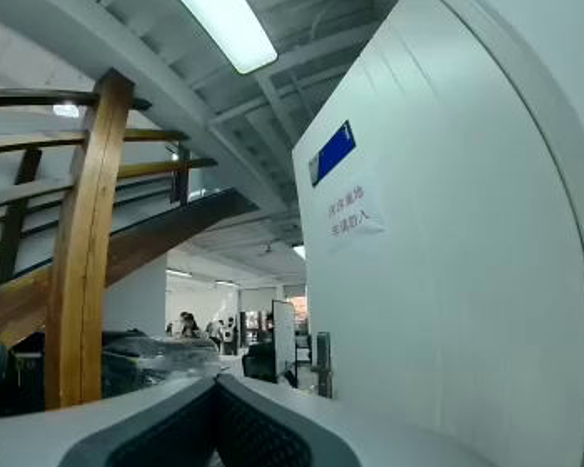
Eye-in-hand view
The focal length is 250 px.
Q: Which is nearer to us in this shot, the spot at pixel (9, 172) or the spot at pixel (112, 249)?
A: the spot at pixel (112, 249)
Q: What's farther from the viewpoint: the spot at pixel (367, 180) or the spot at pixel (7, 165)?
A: I think the spot at pixel (7, 165).
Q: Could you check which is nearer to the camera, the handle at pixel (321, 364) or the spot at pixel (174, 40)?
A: The handle at pixel (321, 364) is in front.
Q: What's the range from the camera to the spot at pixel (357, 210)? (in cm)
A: The camera is 82.9 cm from the spot at pixel (357, 210).
